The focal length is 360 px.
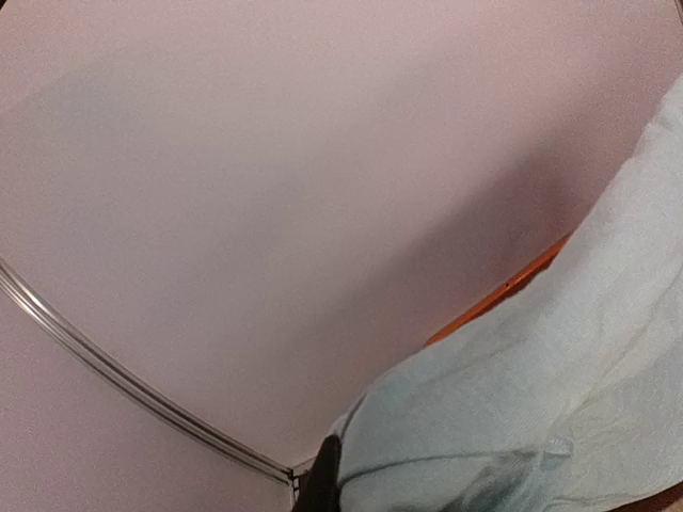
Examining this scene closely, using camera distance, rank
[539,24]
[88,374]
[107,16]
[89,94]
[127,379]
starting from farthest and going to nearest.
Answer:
[127,379] > [88,374] > [539,24] > [89,94] > [107,16]

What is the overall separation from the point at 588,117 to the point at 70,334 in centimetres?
89.4

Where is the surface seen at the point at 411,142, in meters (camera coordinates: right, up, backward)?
(0.076, 0.156, -0.427)

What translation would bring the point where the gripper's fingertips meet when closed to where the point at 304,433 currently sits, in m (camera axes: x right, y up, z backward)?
(-0.093, -0.281, -0.570)

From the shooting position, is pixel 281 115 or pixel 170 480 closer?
pixel 281 115

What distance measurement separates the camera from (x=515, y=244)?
517 mm

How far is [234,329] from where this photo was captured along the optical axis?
52.4 cm

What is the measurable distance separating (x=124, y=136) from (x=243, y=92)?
16.3 cm

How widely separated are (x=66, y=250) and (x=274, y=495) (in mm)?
617

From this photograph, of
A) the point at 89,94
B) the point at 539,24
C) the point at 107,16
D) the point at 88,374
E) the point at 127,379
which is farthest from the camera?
the point at 127,379

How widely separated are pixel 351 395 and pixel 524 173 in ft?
1.541

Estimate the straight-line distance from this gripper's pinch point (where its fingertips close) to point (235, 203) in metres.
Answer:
0.395

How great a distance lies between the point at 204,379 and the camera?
1.857 feet

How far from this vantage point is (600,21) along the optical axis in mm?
355

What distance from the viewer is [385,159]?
1.422 feet

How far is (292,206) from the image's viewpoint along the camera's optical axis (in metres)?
0.447

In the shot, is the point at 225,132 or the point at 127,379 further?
the point at 127,379

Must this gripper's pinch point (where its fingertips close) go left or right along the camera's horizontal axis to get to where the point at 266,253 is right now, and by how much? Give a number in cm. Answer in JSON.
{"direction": "left", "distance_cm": 11.4}

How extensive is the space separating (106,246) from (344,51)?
0.410m

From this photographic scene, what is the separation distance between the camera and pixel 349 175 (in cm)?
43.8

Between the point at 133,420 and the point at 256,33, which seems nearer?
the point at 256,33

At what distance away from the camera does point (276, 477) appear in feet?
2.263

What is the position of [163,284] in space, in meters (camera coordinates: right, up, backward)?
(-0.270, -0.025, -0.472)

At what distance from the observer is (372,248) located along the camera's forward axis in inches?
19.28

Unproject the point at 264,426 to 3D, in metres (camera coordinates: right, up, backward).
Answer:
(-0.168, -0.310, -0.639)

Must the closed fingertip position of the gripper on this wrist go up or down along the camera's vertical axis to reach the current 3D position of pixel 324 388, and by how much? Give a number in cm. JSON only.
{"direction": "down", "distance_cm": 16.2}

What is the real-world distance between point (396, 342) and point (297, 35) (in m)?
0.469
